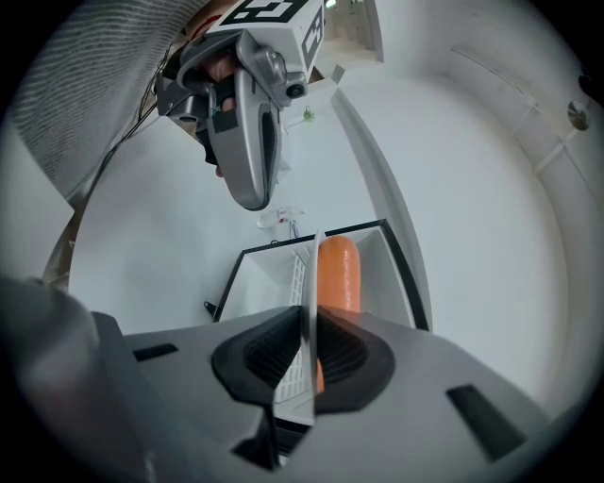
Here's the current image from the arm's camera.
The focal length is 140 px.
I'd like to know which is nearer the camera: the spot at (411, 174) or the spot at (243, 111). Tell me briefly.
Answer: It's the spot at (243, 111).
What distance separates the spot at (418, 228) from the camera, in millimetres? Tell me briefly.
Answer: 656 mm or so.
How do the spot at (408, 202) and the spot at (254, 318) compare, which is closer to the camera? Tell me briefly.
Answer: I'd say the spot at (254, 318).
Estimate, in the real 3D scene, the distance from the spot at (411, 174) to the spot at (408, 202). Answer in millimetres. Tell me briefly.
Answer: Roughly 208 mm.
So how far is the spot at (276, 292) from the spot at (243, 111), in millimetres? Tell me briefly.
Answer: Around 571 mm.
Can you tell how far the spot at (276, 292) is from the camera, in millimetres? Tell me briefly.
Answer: The spot at (276, 292) sits about 548 mm away.
